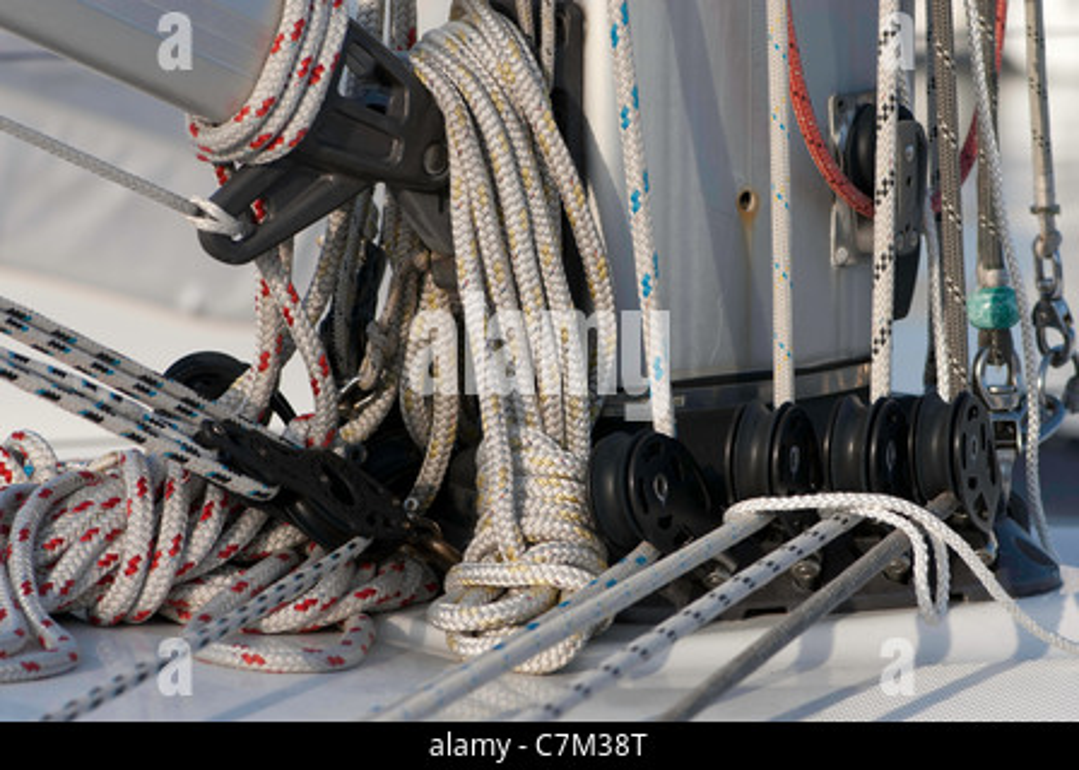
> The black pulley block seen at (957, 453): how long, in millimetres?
70 millimetres
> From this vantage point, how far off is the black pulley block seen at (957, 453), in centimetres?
130 centimetres
